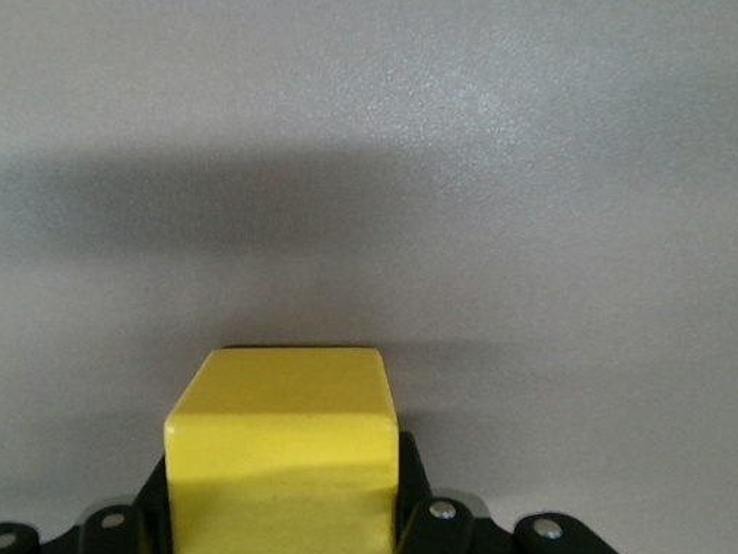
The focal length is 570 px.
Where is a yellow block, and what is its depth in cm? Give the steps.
Location: (282, 434)
Edges: (168, 475), (396, 475)
Size in pixels = 396 - 168 = 228 px
Physical size ≈ 4.9 cm
Distance = focal length · physical size / size in pixels = 570 · 4.9 / 228 = 12.2 cm
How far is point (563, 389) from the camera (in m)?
0.165
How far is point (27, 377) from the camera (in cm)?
16.6
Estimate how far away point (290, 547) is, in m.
0.124
